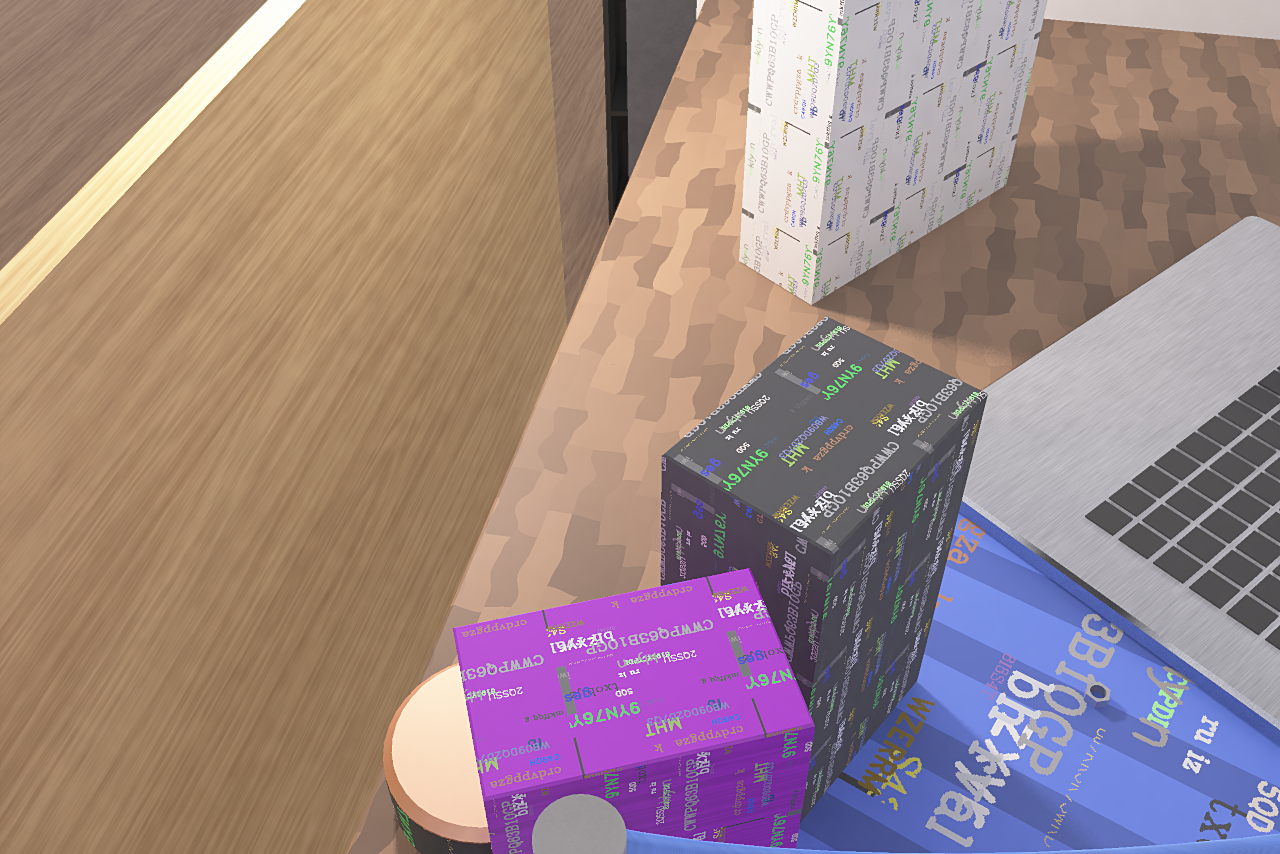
[INFO] range to pixel (x=369, y=763): 37.8 inches
[INFO] farther item, the box at (x=830, y=518) vs the nut at (x=1100, y=690): the nut
[INFO] pixel (x=529, y=326) camera depth: 48.5 inches
[INFO] point-to-point distance the box at (x=830, y=518)–the nut at (x=1100, y=690): 8.8 inches
